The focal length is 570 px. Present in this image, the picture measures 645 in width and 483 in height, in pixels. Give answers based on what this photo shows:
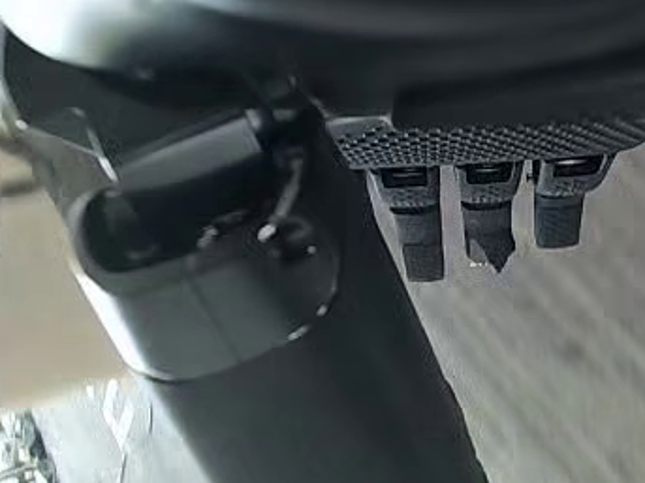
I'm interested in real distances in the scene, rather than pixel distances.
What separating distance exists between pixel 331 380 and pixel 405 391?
0.012 meters

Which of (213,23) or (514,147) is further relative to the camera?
(514,147)

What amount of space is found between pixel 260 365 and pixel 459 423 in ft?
0.122

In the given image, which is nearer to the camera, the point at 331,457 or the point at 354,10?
the point at 354,10

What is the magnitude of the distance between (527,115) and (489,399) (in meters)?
0.845

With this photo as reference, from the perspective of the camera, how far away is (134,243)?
0.069 m

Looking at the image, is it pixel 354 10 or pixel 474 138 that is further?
pixel 474 138

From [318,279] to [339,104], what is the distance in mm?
20

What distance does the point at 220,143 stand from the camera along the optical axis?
0.214 feet

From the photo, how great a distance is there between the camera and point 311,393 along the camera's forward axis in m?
0.072

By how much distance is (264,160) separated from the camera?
0.066 metres

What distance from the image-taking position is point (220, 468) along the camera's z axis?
77mm

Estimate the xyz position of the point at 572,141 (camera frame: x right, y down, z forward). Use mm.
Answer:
(36, -15, 80)

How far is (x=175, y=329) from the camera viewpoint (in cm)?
6.8

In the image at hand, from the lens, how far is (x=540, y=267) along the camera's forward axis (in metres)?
0.731

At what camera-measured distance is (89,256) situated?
0.067 m

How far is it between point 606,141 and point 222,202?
0.182 feet

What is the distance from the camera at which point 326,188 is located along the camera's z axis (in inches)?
2.68

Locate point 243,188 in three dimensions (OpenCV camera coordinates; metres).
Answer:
(-0.009, -0.006, 0.068)

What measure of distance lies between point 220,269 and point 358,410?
0.086 ft

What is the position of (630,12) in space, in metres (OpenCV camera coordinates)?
(0.028, -0.021, 0.051)
